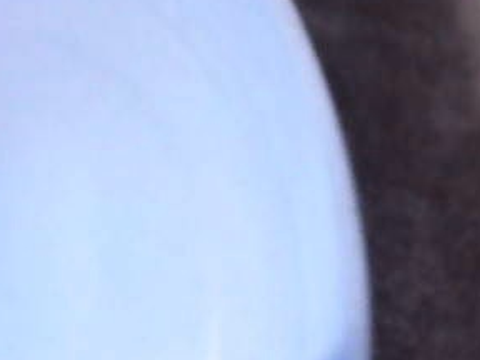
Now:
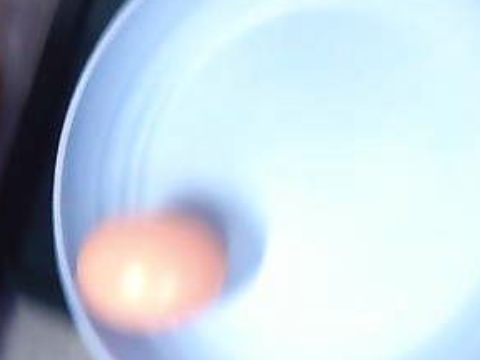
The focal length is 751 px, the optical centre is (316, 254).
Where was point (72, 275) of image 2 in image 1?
out of view
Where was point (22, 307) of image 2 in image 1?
out of view
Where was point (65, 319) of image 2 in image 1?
out of view
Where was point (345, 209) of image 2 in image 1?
out of view
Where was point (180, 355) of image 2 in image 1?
out of view
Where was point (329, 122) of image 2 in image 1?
out of view
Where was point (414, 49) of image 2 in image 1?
out of view
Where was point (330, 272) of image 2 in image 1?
out of view
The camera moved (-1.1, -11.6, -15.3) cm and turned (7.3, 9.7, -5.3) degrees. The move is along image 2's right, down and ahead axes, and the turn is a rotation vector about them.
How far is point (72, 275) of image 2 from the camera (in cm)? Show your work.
Match in image 1: out of view, so can't triangulate
Estimated depth ≈ 29.3 cm
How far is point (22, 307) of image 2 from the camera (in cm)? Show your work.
Match in image 1: out of view, so can't triangulate
Estimated depth ≈ 33.2 cm
